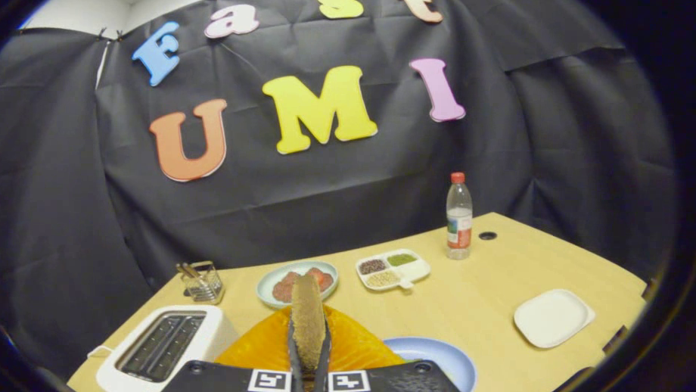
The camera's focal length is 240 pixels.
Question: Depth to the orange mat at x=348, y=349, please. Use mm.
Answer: Its depth is about 86 mm.

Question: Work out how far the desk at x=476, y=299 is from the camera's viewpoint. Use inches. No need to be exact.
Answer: Close to 15 in.

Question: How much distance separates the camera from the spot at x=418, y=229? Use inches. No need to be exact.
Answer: The spot at x=418, y=229 sits about 36 in away.

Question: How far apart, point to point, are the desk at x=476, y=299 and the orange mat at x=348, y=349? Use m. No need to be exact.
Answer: Close to 0.42 m.

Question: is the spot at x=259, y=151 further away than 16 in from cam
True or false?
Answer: True

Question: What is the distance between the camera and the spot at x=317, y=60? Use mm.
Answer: The camera is 765 mm from the spot at x=317, y=60.

